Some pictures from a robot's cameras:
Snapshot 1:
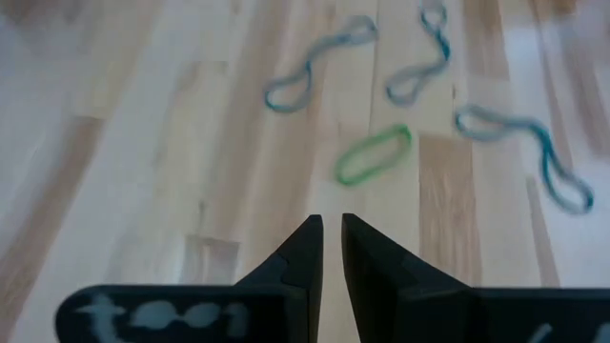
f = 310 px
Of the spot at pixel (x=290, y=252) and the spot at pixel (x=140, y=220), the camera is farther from the spot at pixel (x=140, y=220).
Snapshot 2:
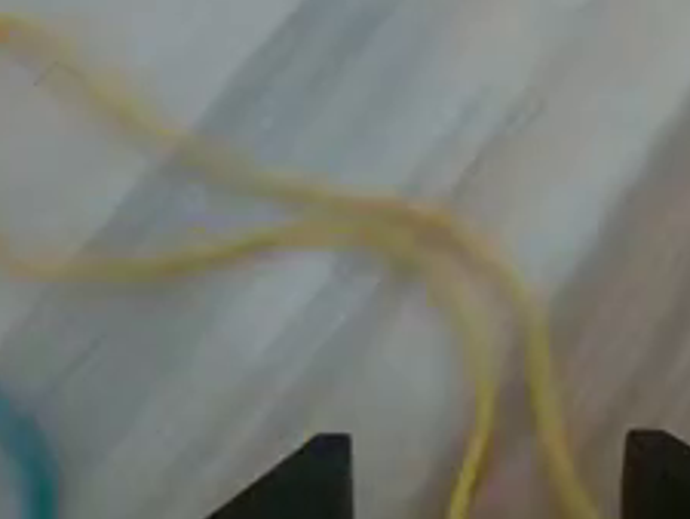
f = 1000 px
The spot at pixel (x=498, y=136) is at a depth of 0.137 m.
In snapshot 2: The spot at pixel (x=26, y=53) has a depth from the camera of 0.145 m.
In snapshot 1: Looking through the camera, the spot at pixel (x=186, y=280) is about 0.213 m away.
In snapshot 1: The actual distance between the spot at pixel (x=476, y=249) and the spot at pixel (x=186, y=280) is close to 0.212 m.
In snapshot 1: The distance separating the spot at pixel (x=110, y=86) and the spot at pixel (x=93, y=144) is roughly 0.058 m.
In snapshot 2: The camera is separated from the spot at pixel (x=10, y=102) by 0.143 m.
